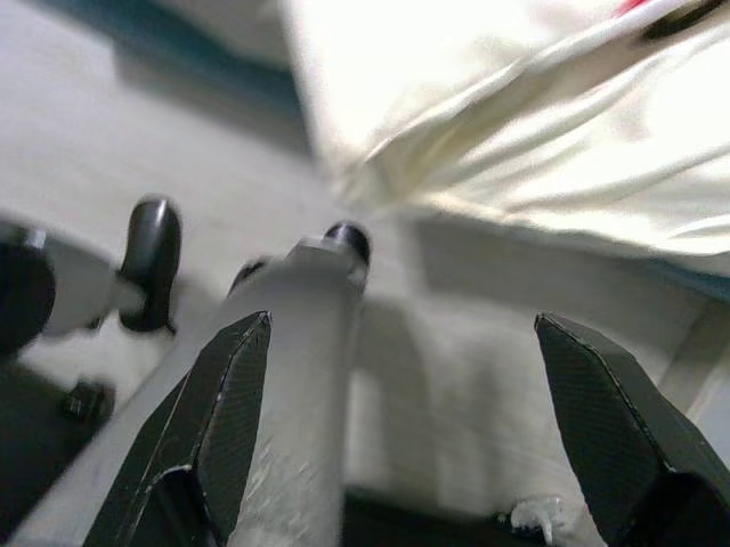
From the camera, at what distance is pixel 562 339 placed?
10.0 cm

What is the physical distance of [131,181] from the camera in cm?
64.7

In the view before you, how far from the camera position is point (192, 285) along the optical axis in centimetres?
67.3

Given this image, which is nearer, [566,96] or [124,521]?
[124,521]

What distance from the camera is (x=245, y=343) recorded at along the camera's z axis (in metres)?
0.095

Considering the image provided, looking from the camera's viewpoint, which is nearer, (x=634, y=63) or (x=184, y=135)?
(x=634, y=63)

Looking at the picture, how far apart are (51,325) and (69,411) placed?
1.015ft

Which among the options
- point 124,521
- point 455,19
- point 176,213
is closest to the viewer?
point 124,521

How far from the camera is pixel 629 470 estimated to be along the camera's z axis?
0.076 metres

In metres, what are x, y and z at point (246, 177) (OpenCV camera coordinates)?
(-0.158, -0.125, 0.634)

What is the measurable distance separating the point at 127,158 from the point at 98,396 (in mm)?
338

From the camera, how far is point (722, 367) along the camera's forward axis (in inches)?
26.69

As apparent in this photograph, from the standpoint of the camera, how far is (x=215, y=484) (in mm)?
74

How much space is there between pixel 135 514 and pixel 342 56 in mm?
162

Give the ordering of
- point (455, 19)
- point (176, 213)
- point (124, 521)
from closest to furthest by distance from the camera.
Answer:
point (124, 521)
point (455, 19)
point (176, 213)

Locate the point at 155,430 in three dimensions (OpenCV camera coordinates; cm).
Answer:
(-3.3, 2.6, 7.3)

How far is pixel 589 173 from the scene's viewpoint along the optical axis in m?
0.216

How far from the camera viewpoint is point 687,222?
226 mm

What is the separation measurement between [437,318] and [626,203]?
44.5 cm

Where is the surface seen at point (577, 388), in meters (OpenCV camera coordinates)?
(0.043, 0.024, 0.093)

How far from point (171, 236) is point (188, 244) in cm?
9.1

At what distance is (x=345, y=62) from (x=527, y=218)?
12.1cm

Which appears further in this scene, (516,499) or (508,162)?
(516,499)
